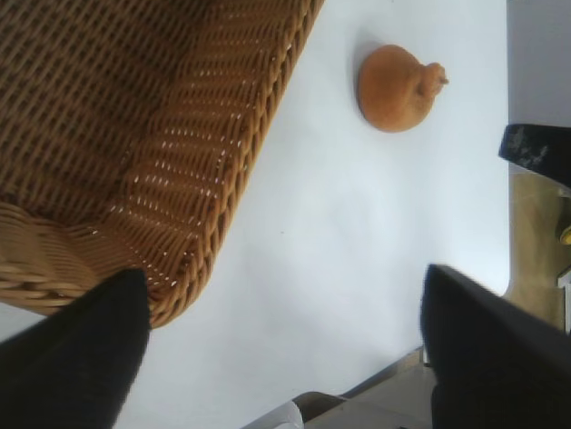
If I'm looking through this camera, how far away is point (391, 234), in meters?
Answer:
0.517 meters
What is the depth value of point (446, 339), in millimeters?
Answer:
110 millimeters
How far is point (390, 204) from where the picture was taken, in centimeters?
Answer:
51.2 centimeters
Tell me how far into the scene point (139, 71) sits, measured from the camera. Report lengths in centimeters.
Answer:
29.0 centimeters
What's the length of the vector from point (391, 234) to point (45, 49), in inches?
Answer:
14.9 inches
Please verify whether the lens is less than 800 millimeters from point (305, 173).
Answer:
Yes
